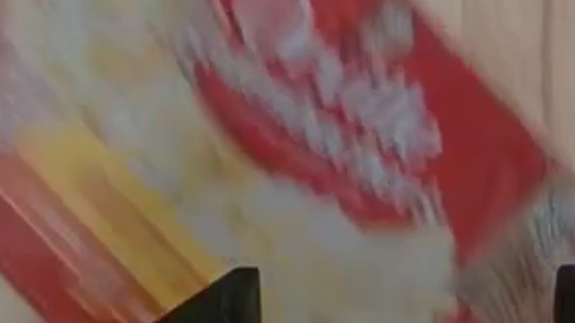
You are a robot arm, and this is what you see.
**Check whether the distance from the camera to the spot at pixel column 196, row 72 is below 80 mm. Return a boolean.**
false

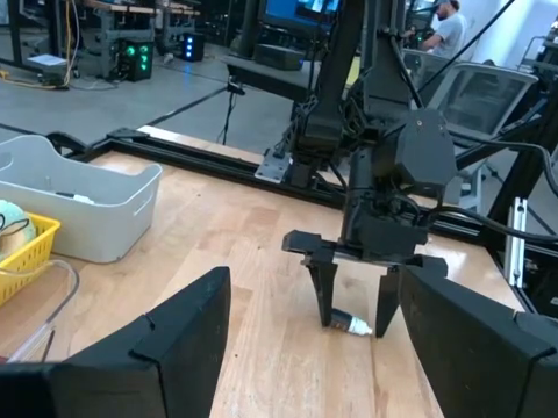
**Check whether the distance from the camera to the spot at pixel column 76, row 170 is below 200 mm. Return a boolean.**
false

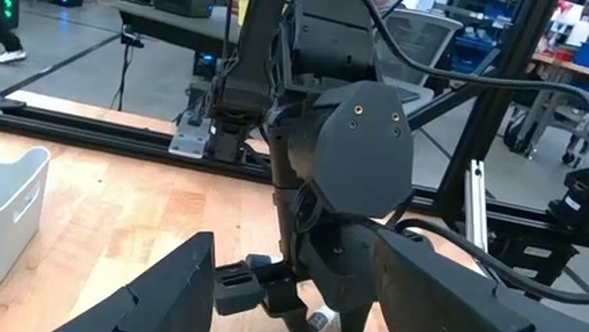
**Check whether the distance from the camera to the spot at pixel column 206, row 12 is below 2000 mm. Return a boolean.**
true

